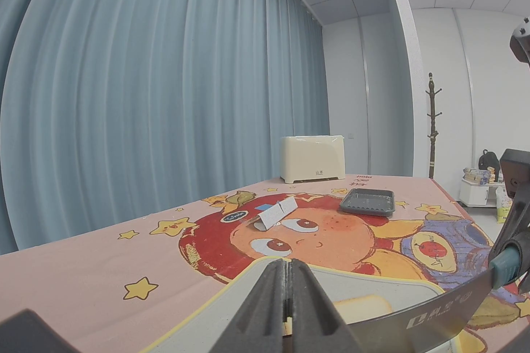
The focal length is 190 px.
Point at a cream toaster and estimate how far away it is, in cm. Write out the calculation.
Pixel: (309, 157)
Edges: (280, 160), (344, 157)
Span in the image = √((344 - 280)² + (160 - 157)²) = 64 px
Actual span ≈ 23.4 cm
Distance = focal length × actual span / span in the image = 190 × 23.4 / 64 = 69.5 cm
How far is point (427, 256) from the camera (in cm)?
18.0
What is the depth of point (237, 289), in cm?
15.7
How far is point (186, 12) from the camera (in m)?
0.820
